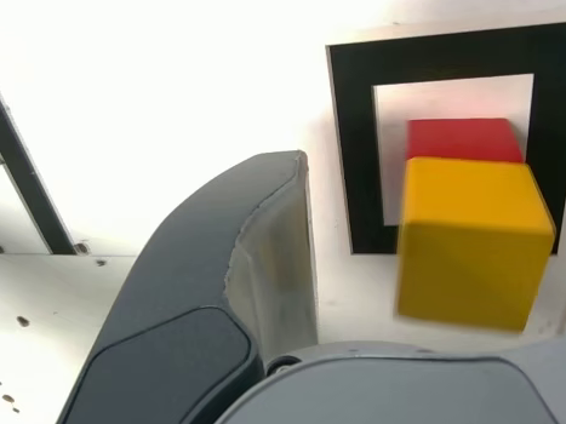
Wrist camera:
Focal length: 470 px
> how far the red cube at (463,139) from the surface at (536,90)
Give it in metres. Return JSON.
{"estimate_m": 0.037}
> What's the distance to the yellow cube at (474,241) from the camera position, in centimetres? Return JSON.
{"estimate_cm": 13.0}
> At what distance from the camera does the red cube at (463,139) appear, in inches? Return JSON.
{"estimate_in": 6.9}
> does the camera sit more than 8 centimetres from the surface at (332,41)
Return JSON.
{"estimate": true}
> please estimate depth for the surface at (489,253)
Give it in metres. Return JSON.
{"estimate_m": 0.131}
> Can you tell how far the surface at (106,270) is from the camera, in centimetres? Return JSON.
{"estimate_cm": 29.7}
